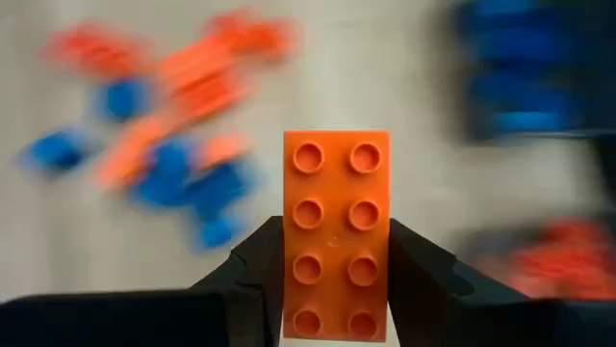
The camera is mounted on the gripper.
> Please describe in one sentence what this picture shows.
A dark two-jawed gripper holds an orange studded block upright above a pale surface, on which blurred orange, red and blue pieces are scattered.
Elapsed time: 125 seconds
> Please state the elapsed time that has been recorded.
The recorded elapsed time is 125 seconds.
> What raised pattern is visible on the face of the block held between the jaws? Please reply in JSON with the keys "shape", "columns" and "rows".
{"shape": "round studs", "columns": 2, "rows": 4}
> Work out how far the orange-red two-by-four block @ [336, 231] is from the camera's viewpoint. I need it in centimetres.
8.9
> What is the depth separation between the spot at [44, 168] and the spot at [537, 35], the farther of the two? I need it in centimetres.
8.7
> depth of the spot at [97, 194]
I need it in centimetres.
27.3
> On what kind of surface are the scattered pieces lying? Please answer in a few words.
A pale, light-coloured surface.
